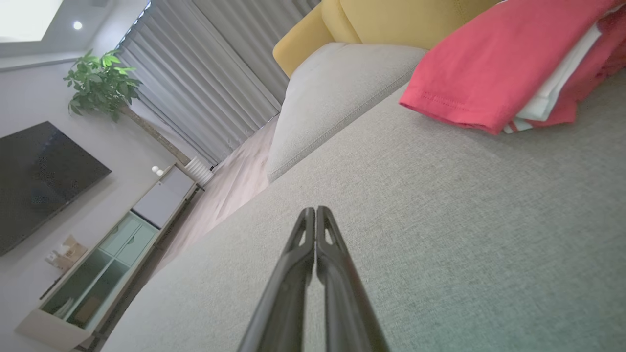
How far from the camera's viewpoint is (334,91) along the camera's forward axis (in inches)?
27.99

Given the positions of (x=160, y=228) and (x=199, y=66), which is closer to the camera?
(x=160, y=228)

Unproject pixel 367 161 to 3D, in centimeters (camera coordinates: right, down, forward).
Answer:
(6.4, -4.0, 28.5)

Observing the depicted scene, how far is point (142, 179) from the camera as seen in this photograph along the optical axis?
286.7 centimetres

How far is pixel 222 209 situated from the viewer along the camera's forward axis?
204.3cm

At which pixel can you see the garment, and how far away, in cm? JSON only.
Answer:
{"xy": [494, 68], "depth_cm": 18.5}

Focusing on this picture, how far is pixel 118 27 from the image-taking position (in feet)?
9.972

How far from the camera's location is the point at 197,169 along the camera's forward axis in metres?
3.330

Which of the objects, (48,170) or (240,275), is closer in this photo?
(240,275)

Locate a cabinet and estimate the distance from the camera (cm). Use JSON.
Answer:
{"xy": [102, 263], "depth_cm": 184.9}

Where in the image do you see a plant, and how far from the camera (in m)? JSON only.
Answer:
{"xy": [100, 82], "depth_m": 2.608}

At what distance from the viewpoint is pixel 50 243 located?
1834mm

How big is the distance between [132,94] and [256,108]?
1.550 meters

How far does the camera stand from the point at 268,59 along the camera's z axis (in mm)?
3348

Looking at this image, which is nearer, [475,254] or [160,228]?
[475,254]

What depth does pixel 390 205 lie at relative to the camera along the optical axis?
0.216 metres

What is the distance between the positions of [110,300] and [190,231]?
0.761m

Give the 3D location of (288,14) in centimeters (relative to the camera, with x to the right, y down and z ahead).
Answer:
(-32.1, -234.8, 308.3)

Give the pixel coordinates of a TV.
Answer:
[39, 176]

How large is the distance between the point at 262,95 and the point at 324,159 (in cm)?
356.9

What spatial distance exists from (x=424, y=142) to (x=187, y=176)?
10.796 ft
